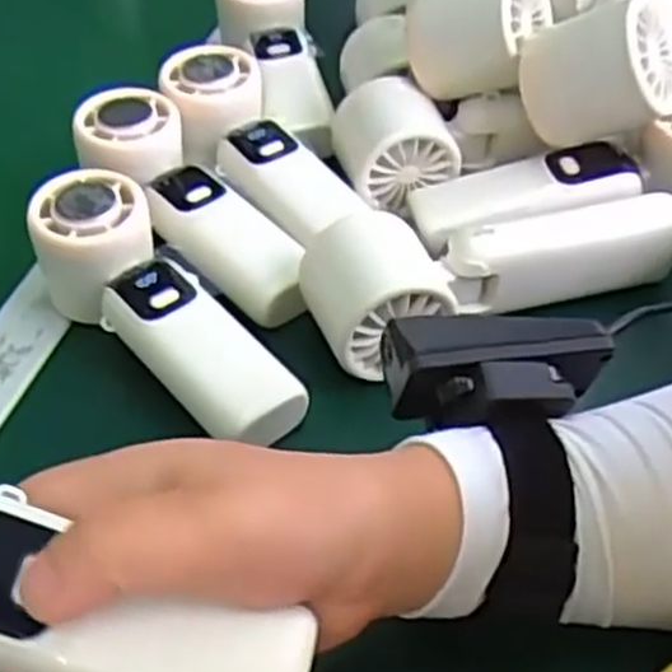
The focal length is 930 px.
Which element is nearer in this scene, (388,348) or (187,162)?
(388,348)

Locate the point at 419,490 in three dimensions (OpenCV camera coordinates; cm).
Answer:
(2.3, 4.4, 26.5)

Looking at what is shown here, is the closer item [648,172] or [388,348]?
[388,348]

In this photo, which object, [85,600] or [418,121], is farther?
[418,121]

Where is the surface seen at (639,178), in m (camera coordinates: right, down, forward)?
(0.137, -0.071, 0.451)

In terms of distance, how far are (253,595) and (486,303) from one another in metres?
0.222

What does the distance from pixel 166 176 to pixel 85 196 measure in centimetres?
6.6

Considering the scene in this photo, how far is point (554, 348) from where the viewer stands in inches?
12.13

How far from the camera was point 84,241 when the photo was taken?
1.353 feet

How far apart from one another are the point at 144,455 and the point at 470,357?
111mm

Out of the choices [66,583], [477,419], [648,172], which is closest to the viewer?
[66,583]

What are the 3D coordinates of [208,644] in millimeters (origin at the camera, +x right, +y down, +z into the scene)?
(-33, 80, 234)

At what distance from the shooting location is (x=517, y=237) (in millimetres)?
412

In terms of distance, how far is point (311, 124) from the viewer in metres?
0.525

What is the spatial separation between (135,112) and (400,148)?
5.48 inches

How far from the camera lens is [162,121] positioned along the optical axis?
483mm

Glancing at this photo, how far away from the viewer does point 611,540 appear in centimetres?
28.7

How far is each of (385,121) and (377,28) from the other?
0.307 ft

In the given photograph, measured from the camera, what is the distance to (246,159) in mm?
483

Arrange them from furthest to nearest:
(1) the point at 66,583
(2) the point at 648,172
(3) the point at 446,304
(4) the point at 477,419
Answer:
(2) the point at 648,172 → (3) the point at 446,304 → (4) the point at 477,419 → (1) the point at 66,583

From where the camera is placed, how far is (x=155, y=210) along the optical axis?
45.5 cm

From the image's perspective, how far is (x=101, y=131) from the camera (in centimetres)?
47.0

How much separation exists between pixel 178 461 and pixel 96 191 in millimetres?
221
